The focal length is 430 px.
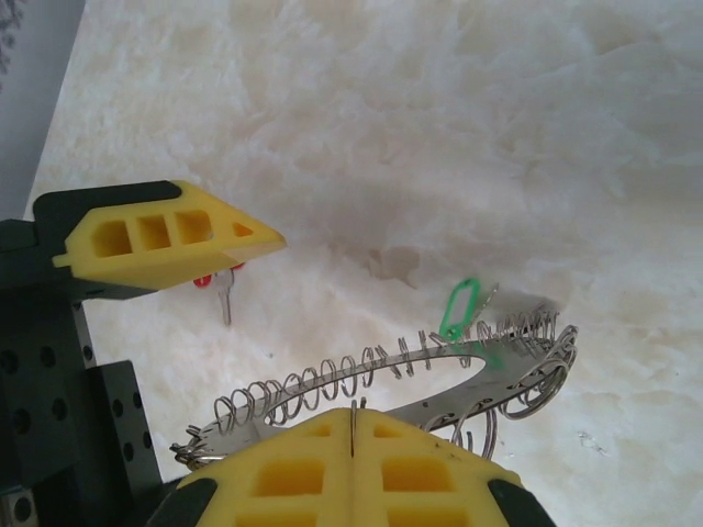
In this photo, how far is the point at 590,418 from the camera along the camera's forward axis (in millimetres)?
245

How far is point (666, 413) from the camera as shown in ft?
0.751

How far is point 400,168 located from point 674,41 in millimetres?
175

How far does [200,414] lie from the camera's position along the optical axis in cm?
37.8

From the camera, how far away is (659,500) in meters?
0.226

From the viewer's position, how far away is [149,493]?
0.520ft

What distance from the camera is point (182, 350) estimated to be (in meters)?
0.397

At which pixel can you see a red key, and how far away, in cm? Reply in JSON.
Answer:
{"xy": [223, 291], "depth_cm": 38.2}

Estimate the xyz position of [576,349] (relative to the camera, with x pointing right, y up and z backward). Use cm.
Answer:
(13.1, -4.8, -25.0)

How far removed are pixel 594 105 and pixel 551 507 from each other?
0.241 metres

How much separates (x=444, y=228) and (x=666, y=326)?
0.138 m

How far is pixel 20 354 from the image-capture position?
4.66 inches

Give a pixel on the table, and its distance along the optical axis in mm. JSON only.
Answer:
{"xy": [494, 132], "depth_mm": 287}

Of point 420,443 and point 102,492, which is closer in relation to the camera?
point 420,443

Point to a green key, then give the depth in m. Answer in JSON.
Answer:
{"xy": [461, 307], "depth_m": 0.285}

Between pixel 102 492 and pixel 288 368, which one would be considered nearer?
pixel 102 492

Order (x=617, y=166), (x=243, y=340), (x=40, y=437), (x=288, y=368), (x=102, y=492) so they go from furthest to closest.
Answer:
(x=243, y=340) → (x=288, y=368) → (x=617, y=166) → (x=102, y=492) → (x=40, y=437)

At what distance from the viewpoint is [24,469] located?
110mm

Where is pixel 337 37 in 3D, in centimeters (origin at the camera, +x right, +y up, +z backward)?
(-1.2, 19.1, -35.6)

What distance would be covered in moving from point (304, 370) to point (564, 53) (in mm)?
278
